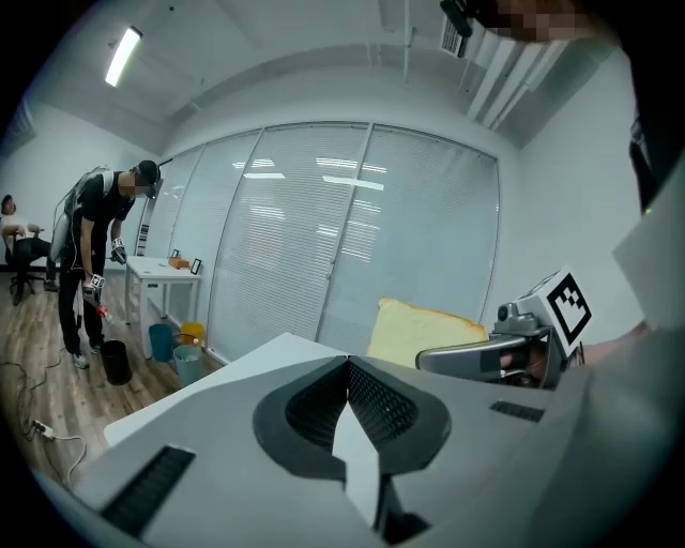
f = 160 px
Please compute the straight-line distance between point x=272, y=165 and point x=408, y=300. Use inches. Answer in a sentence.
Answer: Point x=272, y=165 and point x=408, y=300 are 59.5 inches apart.
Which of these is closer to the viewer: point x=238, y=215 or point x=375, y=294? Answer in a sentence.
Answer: The nearer to the camera, of point x=238, y=215 and point x=375, y=294, is point x=375, y=294.
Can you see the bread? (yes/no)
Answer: Yes
